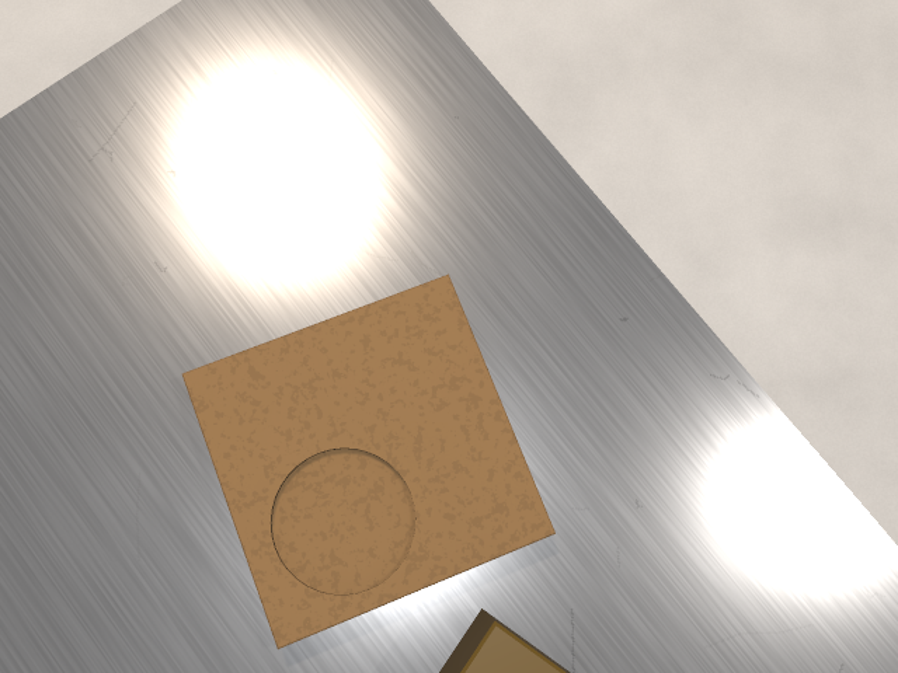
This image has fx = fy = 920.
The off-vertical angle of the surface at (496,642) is 89°.
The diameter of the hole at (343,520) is 4.5 cm.
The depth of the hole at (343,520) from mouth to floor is 0.3 cm.
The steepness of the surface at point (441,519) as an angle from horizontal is 0°.
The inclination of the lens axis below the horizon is 78°.
